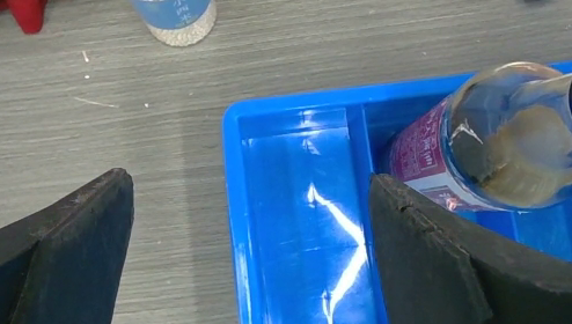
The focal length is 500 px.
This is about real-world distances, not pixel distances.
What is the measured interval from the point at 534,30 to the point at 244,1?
234 mm

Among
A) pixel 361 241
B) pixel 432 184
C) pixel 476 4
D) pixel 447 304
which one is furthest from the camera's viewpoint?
pixel 476 4

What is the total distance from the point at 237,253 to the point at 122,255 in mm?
166

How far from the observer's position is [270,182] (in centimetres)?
38.4

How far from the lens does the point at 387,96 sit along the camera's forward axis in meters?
0.31

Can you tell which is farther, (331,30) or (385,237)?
(331,30)

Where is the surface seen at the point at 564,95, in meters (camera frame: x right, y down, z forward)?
(0.089, -0.021, 0.163)

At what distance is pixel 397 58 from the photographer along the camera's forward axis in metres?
0.40

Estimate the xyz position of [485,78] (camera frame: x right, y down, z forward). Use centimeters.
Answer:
(8.5, -3.6, 21.6)

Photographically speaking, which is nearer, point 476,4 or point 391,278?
point 391,278

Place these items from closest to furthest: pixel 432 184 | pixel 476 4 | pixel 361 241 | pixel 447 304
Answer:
1. pixel 447 304
2. pixel 432 184
3. pixel 361 241
4. pixel 476 4

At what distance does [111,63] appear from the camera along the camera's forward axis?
0.40 metres

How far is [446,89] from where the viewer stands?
31.0 centimetres

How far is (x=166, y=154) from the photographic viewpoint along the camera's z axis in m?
0.39

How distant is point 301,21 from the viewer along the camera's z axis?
402 mm

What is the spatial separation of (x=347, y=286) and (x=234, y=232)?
118 mm

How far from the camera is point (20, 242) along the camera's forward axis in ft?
0.29

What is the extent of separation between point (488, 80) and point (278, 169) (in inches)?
7.84

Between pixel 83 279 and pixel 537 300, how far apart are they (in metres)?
0.09

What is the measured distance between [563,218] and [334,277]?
0.572 ft

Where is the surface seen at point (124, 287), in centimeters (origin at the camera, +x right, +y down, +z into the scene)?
(-12.2, 9.4, 37.7)

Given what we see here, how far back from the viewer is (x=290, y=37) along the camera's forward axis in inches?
15.77
